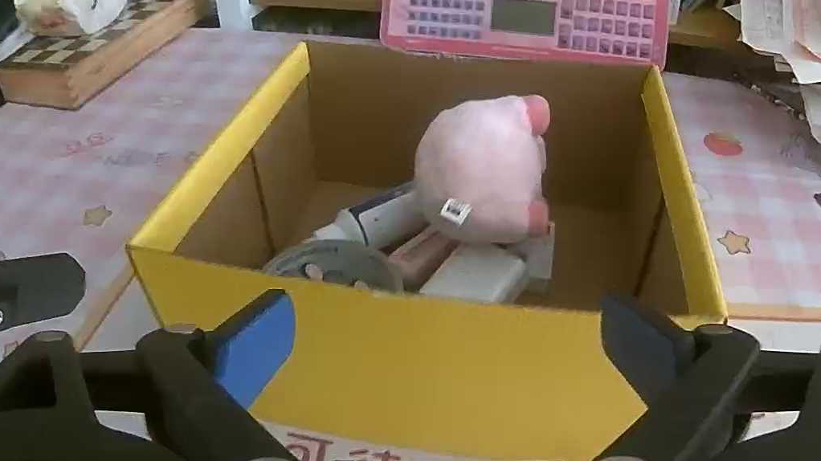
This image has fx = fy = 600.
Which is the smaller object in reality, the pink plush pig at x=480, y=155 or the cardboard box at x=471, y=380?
pink plush pig
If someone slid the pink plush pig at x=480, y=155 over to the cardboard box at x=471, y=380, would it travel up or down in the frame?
down
